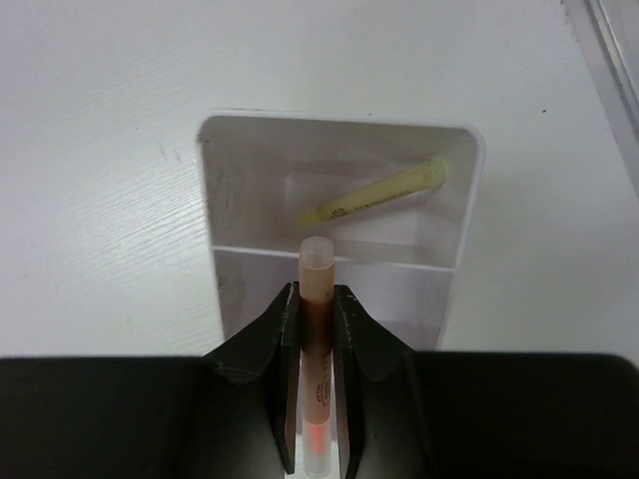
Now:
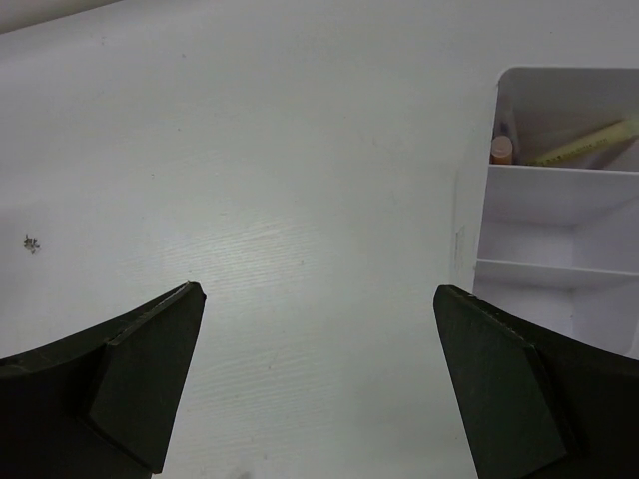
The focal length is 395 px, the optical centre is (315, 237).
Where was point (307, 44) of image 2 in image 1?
[68, 27]
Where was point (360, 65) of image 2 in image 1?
[142, 48]
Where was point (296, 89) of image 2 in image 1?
[69, 97]
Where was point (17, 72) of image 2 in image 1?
out of view
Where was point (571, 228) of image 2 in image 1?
[419, 235]
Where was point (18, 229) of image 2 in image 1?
out of view
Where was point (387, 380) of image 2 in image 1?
hidden
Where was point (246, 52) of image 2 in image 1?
out of view
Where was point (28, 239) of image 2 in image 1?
out of view
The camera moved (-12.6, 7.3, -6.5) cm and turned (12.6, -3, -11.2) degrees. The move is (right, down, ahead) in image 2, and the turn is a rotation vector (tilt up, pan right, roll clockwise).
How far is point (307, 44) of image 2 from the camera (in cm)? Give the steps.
Match in image 1: (68, 27)
Lens distortion: small
Without the rotation = (68, 27) rotated by (-12.6, 3, 11.2) degrees = (149, 96)
Disparity in x = 149 - 307 = -158 px
Pixels from centre = 149 - 315 = -166 px
Depth = (focal length * move right - pixels from centre * move ahead) / disparity = (395 * (-12.6) - (-166) * (-6.5)) / (-158) = (-4977 - 1079) / (-158) = -6056 / (-158) = 38.3 cm
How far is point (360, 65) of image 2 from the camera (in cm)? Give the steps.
Match in image 1: (142, 48)
Lens distortion: small
Without the rotation = (142, 48) rotated by (-12.6, 3, 11.2) degrees = (207, 124)
Disparity in x = 207 - 360 = -153 px
Pixels from centre = 207 - 315 = -108 px
Depth = (focal length * move right - pixels from centre * move ahead) / disparity = (395 * (-12.6) - (-108) * (-6.5)) / (-153) = (-4977 - 702) / (-153) = -5679 / (-153) = 37.1 cm
